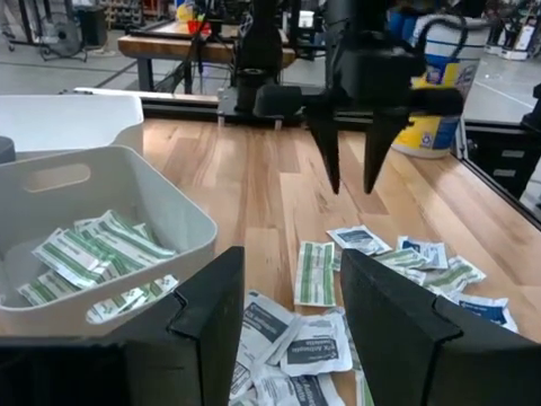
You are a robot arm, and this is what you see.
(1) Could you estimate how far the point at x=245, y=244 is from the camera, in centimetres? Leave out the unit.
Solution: 38.1
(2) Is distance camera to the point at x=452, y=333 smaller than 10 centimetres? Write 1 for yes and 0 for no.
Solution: 1
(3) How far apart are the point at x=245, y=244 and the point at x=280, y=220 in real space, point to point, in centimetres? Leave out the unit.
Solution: 6.0
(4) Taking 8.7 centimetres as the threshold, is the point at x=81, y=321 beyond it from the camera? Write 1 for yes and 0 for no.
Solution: 1
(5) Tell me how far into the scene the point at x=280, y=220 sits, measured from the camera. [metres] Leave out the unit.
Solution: 0.421
